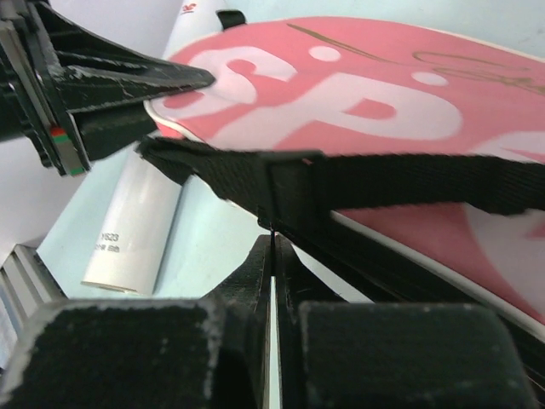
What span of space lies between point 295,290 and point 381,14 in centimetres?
34.9

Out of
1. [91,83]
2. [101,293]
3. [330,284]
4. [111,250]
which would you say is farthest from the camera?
[101,293]

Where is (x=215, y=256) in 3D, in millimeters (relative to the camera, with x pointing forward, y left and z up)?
(319, 56, -52)

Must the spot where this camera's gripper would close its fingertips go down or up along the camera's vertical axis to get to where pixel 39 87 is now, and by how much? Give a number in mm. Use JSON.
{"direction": "up", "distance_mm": 70}

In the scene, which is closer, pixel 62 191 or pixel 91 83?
pixel 91 83

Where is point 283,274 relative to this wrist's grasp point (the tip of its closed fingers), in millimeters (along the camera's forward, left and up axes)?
(-52, -4, -5)

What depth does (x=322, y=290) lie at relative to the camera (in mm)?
86

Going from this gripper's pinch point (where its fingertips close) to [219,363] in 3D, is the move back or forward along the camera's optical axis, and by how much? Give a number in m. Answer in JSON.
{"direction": "back", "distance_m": 0.116}

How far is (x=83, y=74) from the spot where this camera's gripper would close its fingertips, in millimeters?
118

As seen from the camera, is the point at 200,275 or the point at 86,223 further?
the point at 86,223

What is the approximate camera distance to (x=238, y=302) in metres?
0.076

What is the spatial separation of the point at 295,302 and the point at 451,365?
0.050 meters

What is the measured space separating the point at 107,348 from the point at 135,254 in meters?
0.308

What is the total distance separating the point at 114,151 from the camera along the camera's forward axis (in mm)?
190

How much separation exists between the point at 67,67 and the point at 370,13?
31.0 centimetres

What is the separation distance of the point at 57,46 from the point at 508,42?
316mm

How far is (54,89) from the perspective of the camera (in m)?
0.154

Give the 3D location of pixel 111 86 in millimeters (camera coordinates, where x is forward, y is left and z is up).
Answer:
(168, 82, 59)

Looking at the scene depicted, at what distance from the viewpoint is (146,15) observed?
0.562 metres

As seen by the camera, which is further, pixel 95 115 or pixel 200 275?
pixel 200 275

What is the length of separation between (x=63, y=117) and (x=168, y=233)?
0.206 meters

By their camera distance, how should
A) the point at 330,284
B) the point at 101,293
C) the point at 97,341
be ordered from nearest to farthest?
the point at 97,341 < the point at 330,284 < the point at 101,293

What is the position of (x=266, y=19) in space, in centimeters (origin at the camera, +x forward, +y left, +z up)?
(44.4, 0.9, 24.5)

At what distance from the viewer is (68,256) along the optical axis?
0.452 metres

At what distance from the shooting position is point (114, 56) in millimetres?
189

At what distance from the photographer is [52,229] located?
0.506 m

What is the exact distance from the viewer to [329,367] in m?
0.030
